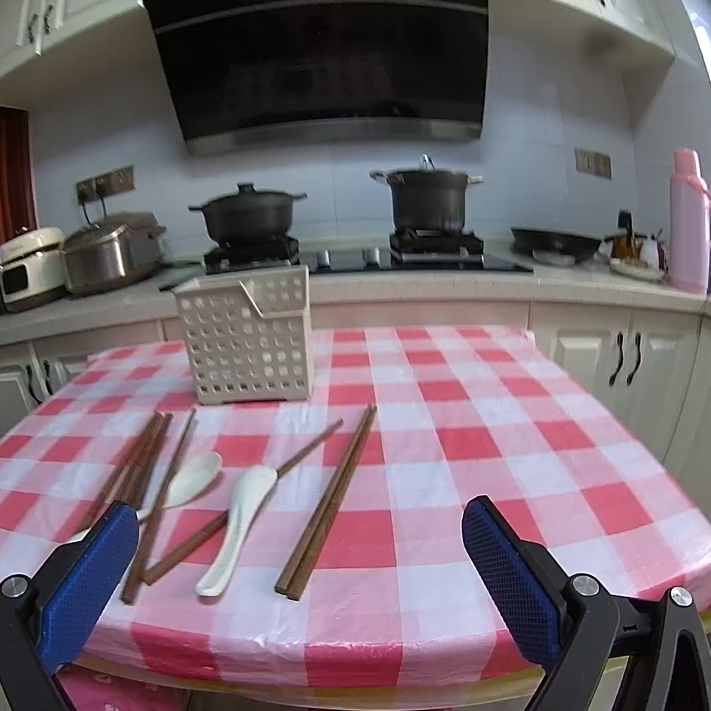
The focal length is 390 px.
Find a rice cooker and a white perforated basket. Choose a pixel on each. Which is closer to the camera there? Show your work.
Rice cooker: at (29, 263), depth: about 92.3 cm
White perforated basket: at (243, 323), depth: about 42.9 cm
Depths: 42.9 < 92.3
Answer: white perforated basket
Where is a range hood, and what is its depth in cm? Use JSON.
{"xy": [265, 60], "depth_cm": 77.0}
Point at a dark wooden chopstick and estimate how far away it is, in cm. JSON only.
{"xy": [304, 558], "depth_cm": 25.1}
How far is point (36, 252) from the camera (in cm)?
94.0
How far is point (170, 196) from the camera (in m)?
1.166
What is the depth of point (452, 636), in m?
0.183
